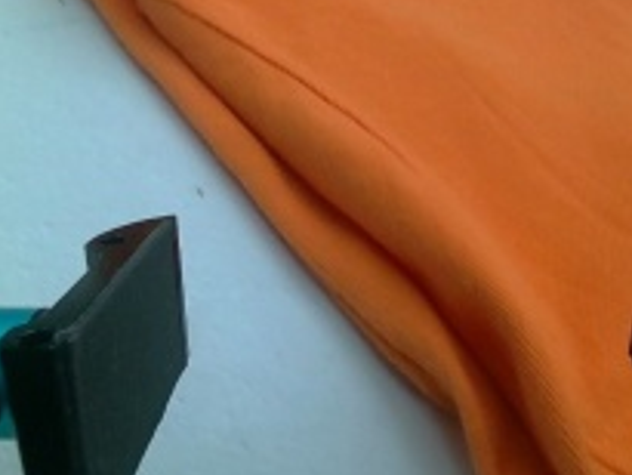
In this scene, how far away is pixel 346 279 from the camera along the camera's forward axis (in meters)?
0.15

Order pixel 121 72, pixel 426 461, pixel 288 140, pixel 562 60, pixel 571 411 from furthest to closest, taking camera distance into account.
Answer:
pixel 562 60 > pixel 121 72 > pixel 288 140 > pixel 426 461 > pixel 571 411

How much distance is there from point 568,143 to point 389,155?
0.241 feet

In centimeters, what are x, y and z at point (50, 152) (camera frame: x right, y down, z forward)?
(-6.5, -2.1, 16.8)

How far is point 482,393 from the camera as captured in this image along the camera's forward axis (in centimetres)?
13.2

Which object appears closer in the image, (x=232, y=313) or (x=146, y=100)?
(x=232, y=313)

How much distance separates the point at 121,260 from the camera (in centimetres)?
8.6

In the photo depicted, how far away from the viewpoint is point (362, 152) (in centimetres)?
15.9

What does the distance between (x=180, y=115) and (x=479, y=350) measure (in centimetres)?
10.4

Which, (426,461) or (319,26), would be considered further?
(319,26)

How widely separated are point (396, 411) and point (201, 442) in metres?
0.04

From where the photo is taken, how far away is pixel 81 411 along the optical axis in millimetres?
72

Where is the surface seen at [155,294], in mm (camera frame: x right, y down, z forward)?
(-22, 8, 93)

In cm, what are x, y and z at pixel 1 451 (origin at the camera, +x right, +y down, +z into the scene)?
(-4.6, 3.1, 9.9)

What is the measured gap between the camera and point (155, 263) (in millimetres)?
93

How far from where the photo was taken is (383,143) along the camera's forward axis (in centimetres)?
16.2

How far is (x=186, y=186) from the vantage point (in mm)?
170

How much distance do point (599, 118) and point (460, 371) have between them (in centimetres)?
11.9

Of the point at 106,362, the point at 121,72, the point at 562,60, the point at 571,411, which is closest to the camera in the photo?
the point at 106,362

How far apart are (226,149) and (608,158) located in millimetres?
115

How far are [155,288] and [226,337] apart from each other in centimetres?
5.3

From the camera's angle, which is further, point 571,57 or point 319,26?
point 571,57

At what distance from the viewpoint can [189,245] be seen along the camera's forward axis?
0.16m
